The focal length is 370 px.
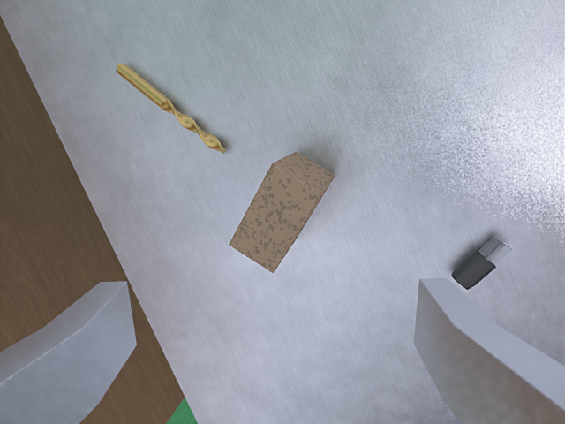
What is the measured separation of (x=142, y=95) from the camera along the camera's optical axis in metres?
0.290

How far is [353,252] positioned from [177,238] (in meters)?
0.149

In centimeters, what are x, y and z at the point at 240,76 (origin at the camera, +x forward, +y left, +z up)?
(26.6, 3.0, 9.8)

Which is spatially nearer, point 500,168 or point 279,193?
point 279,193

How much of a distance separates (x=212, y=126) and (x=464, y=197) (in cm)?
18.8

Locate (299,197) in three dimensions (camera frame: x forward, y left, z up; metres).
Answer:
(0.213, -0.010, 0.008)

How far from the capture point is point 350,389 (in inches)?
12.26

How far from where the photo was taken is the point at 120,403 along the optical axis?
2.199 feet

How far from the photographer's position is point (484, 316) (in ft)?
0.303

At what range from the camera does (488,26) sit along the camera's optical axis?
0.720 ft

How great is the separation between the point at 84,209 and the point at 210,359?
0.521 metres

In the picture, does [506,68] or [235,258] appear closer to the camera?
[506,68]

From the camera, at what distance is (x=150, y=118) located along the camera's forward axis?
11.57 inches

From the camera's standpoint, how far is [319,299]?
297mm

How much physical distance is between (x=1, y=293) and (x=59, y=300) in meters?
0.092

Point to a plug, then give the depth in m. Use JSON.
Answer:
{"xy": [480, 262], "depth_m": 0.245}

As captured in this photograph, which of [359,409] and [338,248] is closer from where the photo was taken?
[338,248]

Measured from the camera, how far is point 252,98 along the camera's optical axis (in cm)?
26.8

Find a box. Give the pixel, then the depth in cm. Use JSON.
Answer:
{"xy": [281, 209], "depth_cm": 21.8}
